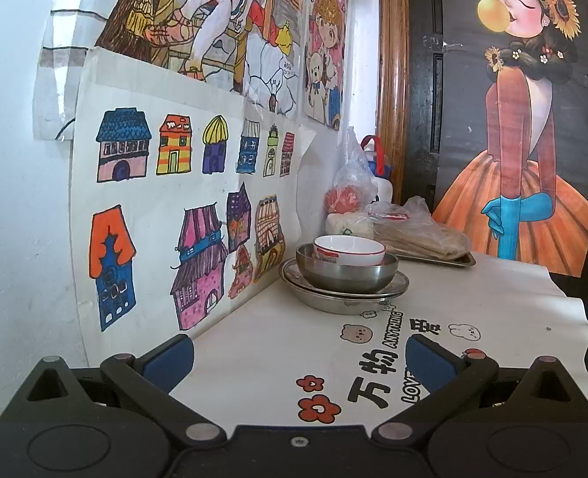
The distance between the lens and the brushed steel bowl at pixel (347, 273) is 14 inches.
The distance between the lens and the tabletop at pixel (494, 320) is 14 inches.
The distance between the lens and pixel (36, 181) is 5 inches.
The distance between the lens and pixel (231, 211) is 13 inches.
The distance between the lens and pixel (421, 16) is 33 inches.
The distance between the lens and pixel (443, 306) is 16 inches.
The distance separating the brushed steel bowl at pixel (347, 273) and pixel (421, 16) is roughly 38 inches.
In this image, the depth of pixel (485, 322) is roughly 14 inches.
